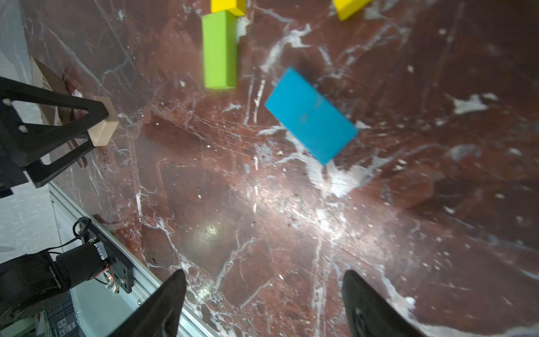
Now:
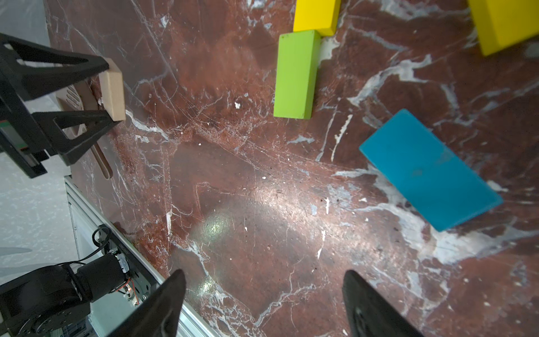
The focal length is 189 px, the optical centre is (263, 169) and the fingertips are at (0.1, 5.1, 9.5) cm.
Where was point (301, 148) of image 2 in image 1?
[232, 114]
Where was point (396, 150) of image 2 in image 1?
[289, 102]
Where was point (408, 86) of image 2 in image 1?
[298, 51]
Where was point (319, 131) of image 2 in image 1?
[243, 98]
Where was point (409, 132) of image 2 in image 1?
[295, 86]
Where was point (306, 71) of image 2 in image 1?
[224, 45]
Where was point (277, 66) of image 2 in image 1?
[204, 45]
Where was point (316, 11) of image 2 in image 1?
out of view
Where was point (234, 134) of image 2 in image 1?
[182, 110]
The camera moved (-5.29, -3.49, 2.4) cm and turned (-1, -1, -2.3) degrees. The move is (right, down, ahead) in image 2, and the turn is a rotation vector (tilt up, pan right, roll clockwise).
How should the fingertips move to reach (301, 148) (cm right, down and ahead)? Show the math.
In image 1: (232, 114)
Lens distortion: small
With the camera's turn undone = (232, 114) rotated by (1, 1, 2.3) degrees = (238, 109)
Disparity in x = 238 - 301 = -63 px
Pixels from centre = 238 - 263 = -25 px
Depth = (focal length · move right - pixels from centre · move ahead) / disparity = (189 · (-5.29) - (-25) · 2.4) / (-63) = (-999.81 - (-60)) / (-63) = -939.81 / (-63) = 14.9 cm
Right of the camera = (x - centre x) · depth / focal length = (301 - 263) · 14.9 / 189 = 3.0 cm
Down from the camera = (y - centre y) · depth / focal length = (148 - 169) · 14.9 / 189 = -1.7 cm
From the fingertips = (right, down, depth) - fingertips = (3.0, -1.7, 14.9) - (0.1, 5.1, 9.5) = (2.9, -6.8, 5.4) cm
Would closing now pinch that exact spot? no
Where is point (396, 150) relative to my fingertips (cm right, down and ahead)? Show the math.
In image 1: (289, 102)
Lens distortion: small
With the camera's turn undone = (289, 102) rotated by (1, 1, 2.3) degrees = (295, 99)
Disparity in x = 295 - 396 = -101 px
Pixels from centre = 295 - 263 = 32 px
Depth = (focal length · move right - pixels from centre · move ahead) / disparity = (189 · (-5.29) - 32 · 2.4) / (-101) = (-999.81 - 76.8) / (-101) = -1076.61 / (-101) = 10.7 cm
Right of the camera = (x - centre x) · depth / focal length = (396 - 263) · 10.7 / 189 = 7.5 cm
Down from the camera = (y - centre y) · depth / focal length = (150 - 169) · 10.7 / 189 = -1.1 cm
From the fingertips = (right, down, depth) - fingertips = (7.5, -1.1, 10.7) - (0.1, 5.1, 9.5) = (7.4, -6.2, 1.2) cm
Would closing now pinch that exact spot? no
